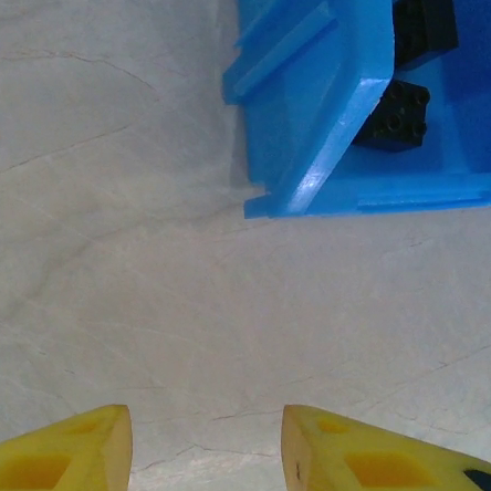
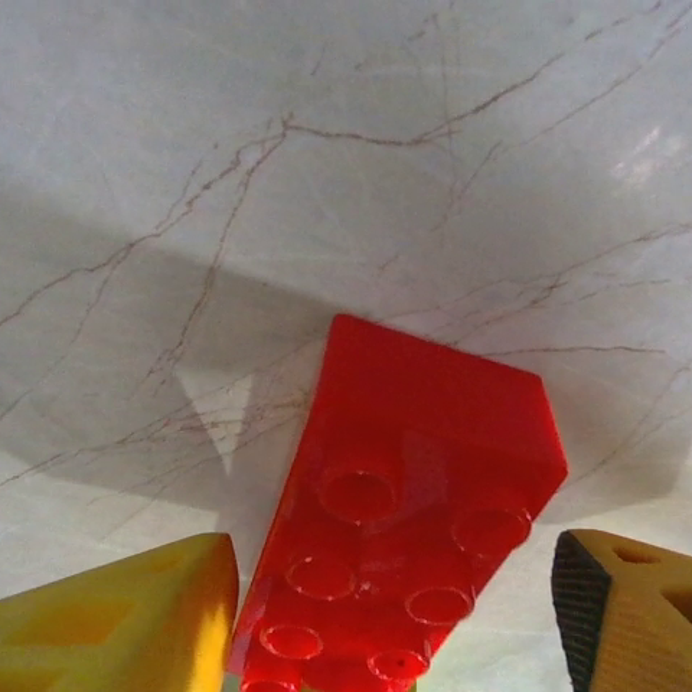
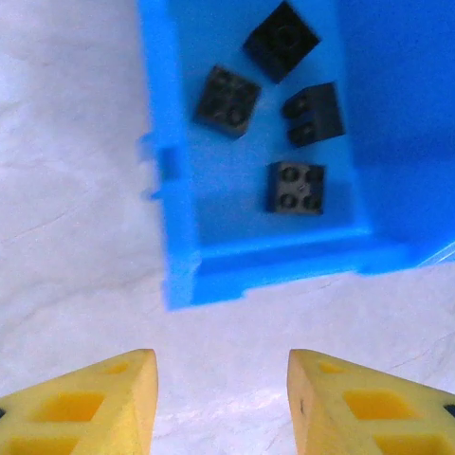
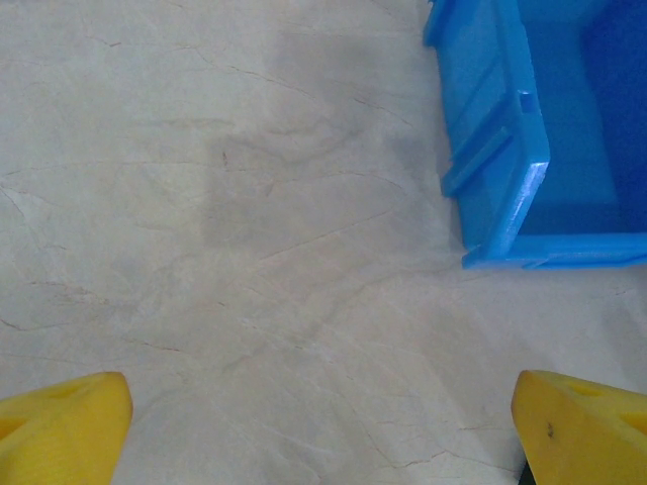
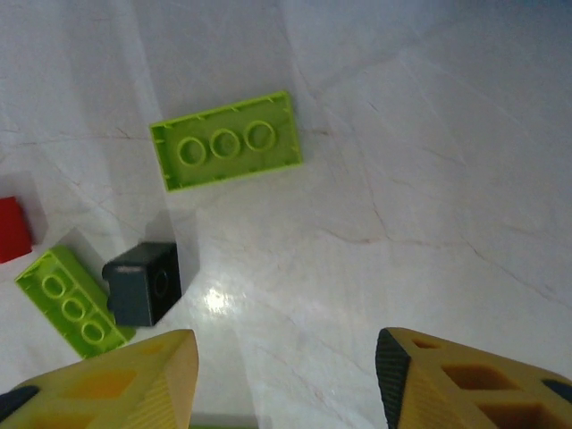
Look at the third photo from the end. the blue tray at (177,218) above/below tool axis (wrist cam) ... 2.0 centimeters up
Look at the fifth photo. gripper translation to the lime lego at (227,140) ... 2.6 centimeters to the left, 3.4 centimeters up, 8.6 centimeters forward
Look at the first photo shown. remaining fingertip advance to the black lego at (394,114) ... 16.7 centimeters
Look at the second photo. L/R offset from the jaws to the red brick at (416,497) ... 0.2 centimeters to the right
